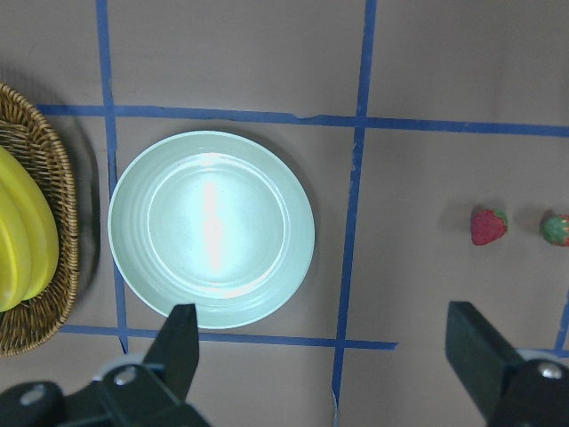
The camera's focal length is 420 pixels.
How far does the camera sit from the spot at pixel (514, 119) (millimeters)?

388 mm.

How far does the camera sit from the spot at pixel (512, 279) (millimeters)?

430 mm.

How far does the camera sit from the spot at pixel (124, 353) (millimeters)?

458 mm.

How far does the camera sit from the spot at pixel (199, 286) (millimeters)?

426 mm.

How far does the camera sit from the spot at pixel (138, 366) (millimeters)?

104 mm.

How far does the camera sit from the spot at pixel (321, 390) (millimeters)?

467 mm.

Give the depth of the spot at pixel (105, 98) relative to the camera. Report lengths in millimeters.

388 mm.

